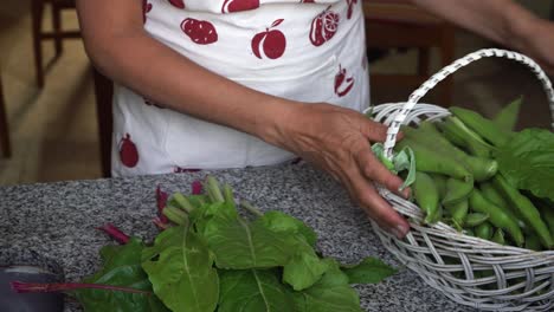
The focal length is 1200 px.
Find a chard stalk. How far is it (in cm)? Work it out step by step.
Location: (68, 287)
Opposite edges: (11, 285), (150, 292)
Size in pixels = sqrt((150 - 11)**2 + (292 - 285)**2) = 139 px
Real size ~ 14.4 cm
Distance from the camera = focal length * real size / size in pixels = 1200 * 14.4 / 139 = 124.3 cm
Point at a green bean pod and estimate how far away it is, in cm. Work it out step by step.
Location: (449, 148)
Opposite edges: (405, 127), (494, 174)
Size in pixels = sqrt((494 - 405)**2 + (174 - 127)**2) = 101 px
Real size ~ 11.7 cm
Distance from the camera = focal length * real size / size in pixels = 1200 * 11.7 / 101 = 139.0 cm
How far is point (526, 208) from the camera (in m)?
1.338
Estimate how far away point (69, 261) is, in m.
1.399
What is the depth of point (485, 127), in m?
1.436
